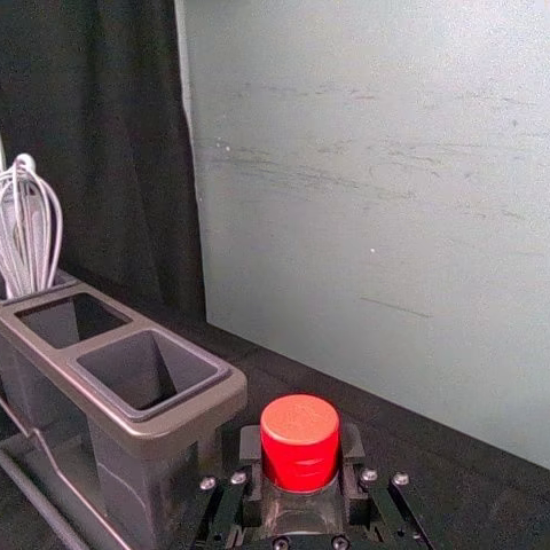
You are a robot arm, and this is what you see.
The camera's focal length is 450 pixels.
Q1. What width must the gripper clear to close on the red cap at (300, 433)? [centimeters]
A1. 2.4

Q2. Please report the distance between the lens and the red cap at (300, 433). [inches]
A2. 5.2

